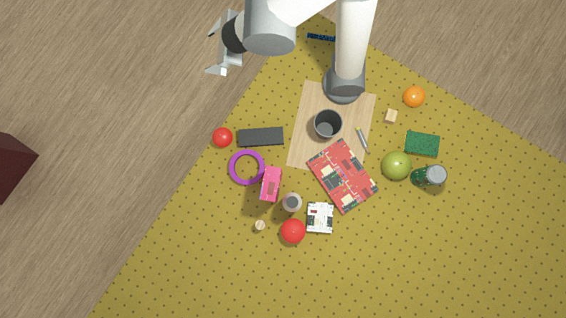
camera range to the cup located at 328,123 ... 1.059 m.
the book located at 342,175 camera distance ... 1.021 m.
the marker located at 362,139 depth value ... 1.041 m.
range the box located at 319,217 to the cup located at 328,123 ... 0.278 m.
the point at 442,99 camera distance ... 1.068 m.
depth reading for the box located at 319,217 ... 1.005 m.
